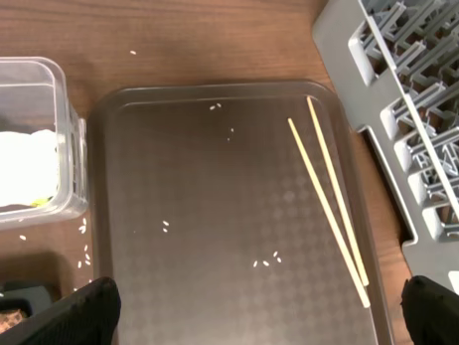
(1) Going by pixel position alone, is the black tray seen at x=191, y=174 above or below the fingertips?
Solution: The black tray seen at x=191, y=174 appears above the fingertips in the shot.
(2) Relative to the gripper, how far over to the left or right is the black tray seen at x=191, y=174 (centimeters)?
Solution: Relative to the jaws, the side-to-side position of the black tray seen at x=191, y=174 is 8.0 cm to the left.
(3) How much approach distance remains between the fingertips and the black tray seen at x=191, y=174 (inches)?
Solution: Looking down the gripper's axis, the fingertips are behind the black tray seen at x=191, y=174 by 10.0 in.
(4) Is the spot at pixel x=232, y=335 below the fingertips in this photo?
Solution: Yes.
